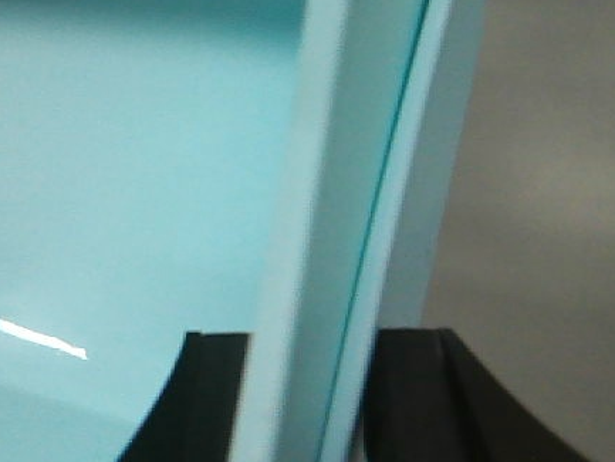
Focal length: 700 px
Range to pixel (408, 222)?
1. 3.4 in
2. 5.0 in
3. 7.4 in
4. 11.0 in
2. 5.0 in
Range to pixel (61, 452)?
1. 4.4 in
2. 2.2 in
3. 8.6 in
3. 8.6 in
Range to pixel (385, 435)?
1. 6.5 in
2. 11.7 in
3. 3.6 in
3. 3.6 in
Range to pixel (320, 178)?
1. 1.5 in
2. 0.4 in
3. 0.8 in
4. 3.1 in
4. 3.1 in
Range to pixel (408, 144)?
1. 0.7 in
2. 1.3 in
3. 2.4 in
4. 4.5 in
4. 4.5 in
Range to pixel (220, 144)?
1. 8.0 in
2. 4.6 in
1. 8.0 in
